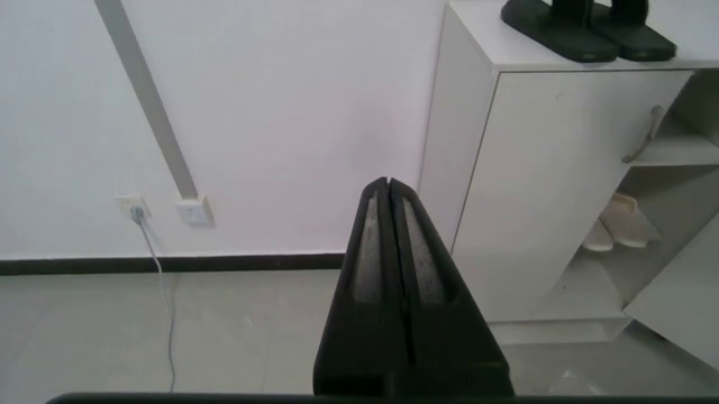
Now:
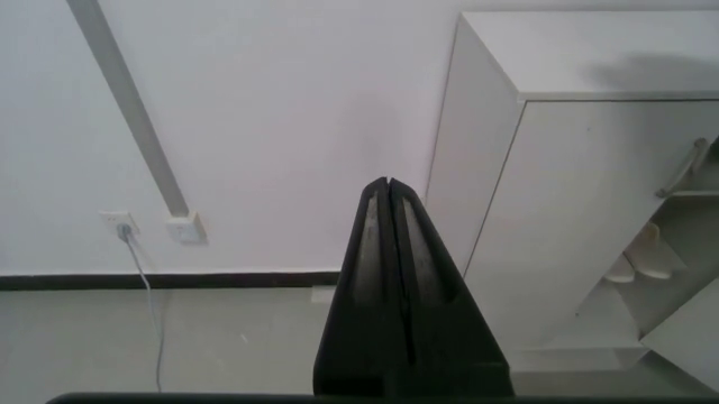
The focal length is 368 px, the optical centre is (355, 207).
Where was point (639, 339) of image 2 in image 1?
[622, 308]
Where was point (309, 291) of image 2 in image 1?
[312, 273]
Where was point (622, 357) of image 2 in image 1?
[607, 327]
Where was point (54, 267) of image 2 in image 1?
[70, 252]
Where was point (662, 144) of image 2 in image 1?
[623, 111]
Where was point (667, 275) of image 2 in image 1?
[643, 244]
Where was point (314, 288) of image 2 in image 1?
[316, 271]
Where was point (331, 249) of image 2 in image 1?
[331, 233]
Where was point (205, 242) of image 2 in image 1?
[212, 225]
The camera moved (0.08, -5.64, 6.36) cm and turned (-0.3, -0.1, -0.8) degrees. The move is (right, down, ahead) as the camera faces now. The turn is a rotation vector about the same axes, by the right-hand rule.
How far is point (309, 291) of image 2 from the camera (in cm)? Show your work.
Match in image 1: (312, 273)
Lens distortion: small
Corrected for the turn = (312, 273) rotated by (0.3, 0.1, 0.8) degrees = (312, 270)
Parallax in y = 270 - 291 = -21 px
Pixels from centre = 270 - 207 = 63 px
Depth = (focal length * move down - pixels from centre * move ahead) / parallax = (368 * (-5.64) - 63 * 6.36) / (-21) = (-2075.52 - 400.68) / (-21) = -2476.2 / (-21) = 117.9 cm
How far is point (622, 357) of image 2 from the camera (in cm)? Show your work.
Match in image 1: (607, 327)
Lens distortion: small
Corrected for the turn = (607, 327) rotated by (0.3, 0.1, 0.8) degrees = (606, 329)
Parallax in y = 329 - 357 = -28 px
Pixels from centre = 329 - 207 = 122 px
Depth = (focal length * move down - pixels from centre * move ahead) / parallax = (368 * (-5.64) - 122 * 6.36) / (-28) = (-2075.52 - 775.92) / (-28) = -2851.44 / (-28) = 101.8 cm
